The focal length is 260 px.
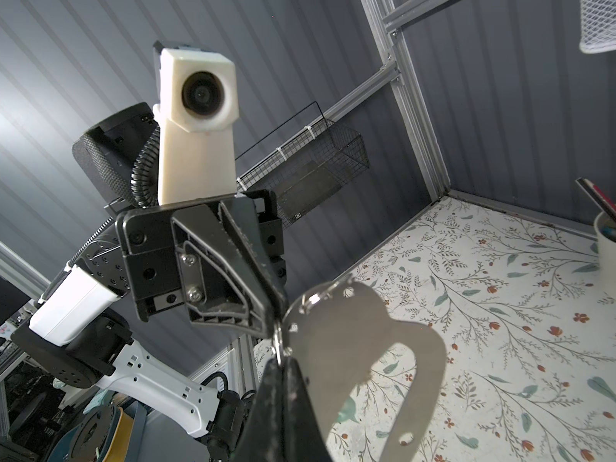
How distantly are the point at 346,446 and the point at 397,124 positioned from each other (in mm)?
712

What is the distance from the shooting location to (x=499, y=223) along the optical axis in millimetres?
644

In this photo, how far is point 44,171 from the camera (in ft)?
1.661

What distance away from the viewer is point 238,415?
0.483 meters

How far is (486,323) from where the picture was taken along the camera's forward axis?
1.644 feet

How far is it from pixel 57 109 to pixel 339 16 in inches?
25.43

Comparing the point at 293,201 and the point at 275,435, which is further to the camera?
the point at 293,201

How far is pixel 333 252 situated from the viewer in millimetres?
817

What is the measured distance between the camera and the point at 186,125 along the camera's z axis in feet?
0.419

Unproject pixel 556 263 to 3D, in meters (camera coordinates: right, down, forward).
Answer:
(0.447, 0.055, 0.519)

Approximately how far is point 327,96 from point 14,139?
27.13 inches

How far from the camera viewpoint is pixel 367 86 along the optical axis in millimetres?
669

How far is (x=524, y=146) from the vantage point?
568mm

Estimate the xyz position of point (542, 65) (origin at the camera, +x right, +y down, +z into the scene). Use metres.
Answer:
(0.381, -0.255, 0.459)

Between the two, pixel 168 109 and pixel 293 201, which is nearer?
pixel 168 109

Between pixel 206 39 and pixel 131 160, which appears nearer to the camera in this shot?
pixel 131 160

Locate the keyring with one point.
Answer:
(351, 340)

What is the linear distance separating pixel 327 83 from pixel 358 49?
0.358ft
